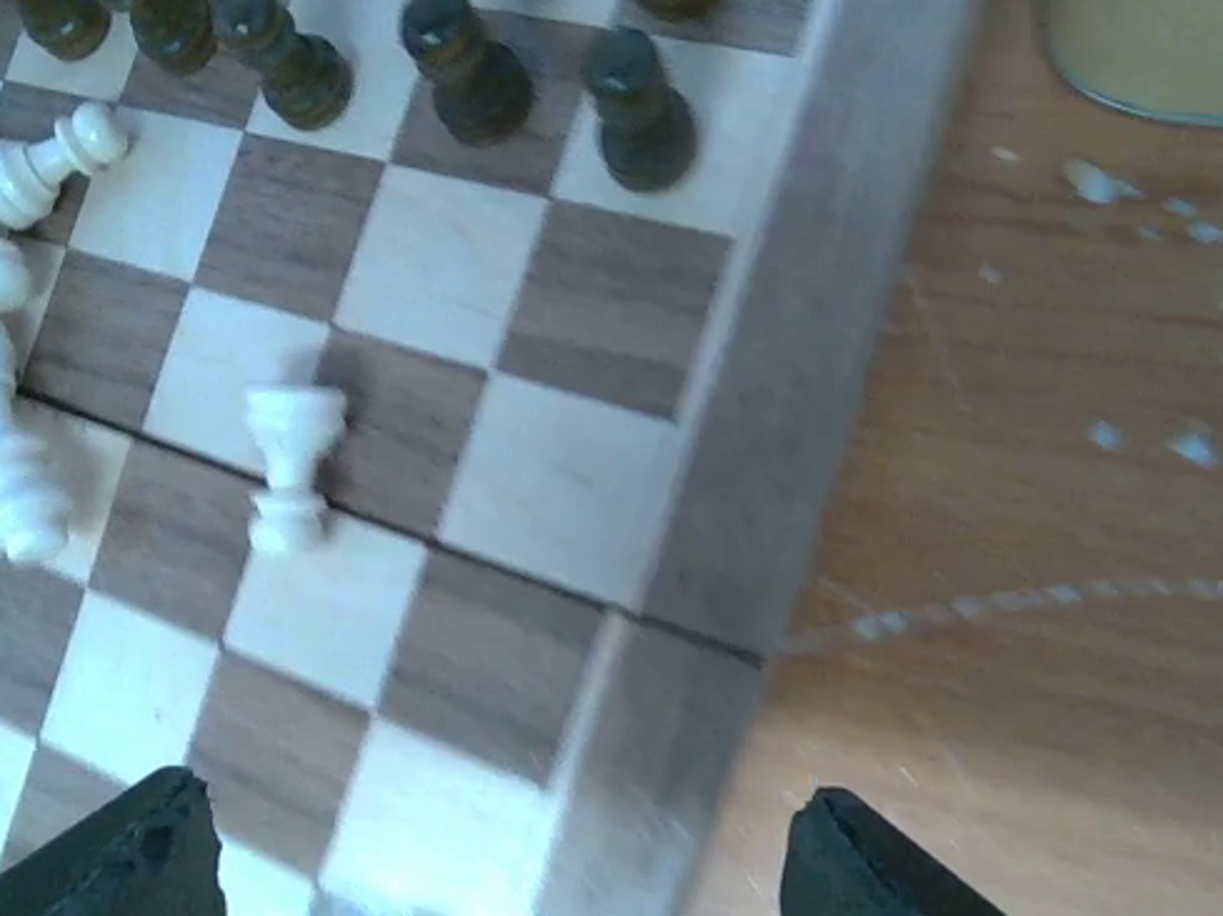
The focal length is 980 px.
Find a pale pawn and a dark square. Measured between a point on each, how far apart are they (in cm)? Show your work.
Pale pawn: at (16, 176), depth ≈ 17.7 cm
Dark square: at (273, 752), depth ≈ 16.2 cm
Offset across the image ≈ 11.3 cm
Depth offset = 17.7 − 16.2 = 1.5 cm
Total distance = √(offset across the image² + depth offset²) = √(11.3² + 1.5²) = 11.4 cm
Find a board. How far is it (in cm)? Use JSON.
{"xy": [451, 717], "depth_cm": 15.3}
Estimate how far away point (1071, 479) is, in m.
0.15
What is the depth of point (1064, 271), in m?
0.16
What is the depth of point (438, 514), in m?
0.16
